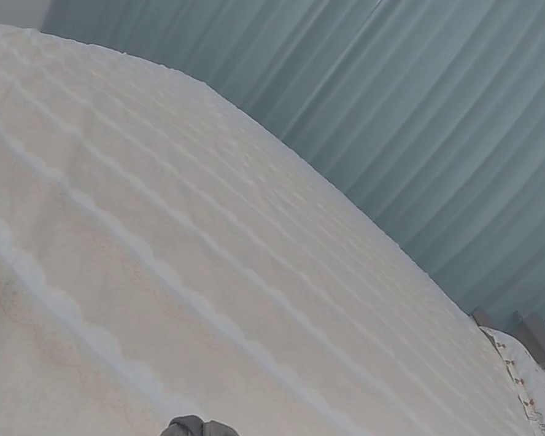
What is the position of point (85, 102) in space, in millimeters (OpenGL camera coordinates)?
(-226, 154, -348)

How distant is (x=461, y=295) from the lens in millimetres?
1507

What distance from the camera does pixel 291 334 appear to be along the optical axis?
25.8 cm

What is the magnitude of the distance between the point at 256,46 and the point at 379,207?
898mm

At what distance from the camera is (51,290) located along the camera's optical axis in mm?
135

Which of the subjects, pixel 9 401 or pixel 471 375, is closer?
pixel 9 401

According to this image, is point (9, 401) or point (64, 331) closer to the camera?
point (9, 401)

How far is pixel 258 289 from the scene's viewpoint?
0.908 ft

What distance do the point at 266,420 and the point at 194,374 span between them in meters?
0.054

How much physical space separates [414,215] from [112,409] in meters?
1.514

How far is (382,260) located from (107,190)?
667 millimetres

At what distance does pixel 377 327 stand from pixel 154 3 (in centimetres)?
172.6

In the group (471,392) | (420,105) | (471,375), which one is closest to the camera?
(471,392)

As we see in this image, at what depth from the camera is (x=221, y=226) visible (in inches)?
12.68

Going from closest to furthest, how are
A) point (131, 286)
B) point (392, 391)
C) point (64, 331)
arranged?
point (64, 331) → point (131, 286) → point (392, 391)

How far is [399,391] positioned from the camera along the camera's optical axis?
0.317 metres

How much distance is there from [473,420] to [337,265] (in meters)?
0.342

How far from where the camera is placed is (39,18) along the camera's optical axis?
4.773ft

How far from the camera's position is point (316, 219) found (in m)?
0.608

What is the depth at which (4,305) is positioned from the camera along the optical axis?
110 mm

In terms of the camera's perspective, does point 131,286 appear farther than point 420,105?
No

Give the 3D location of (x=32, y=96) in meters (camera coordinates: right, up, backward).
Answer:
(-0.249, 0.144, -0.276)

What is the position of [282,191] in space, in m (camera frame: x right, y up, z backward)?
(0.018, 0.049, -0.597)
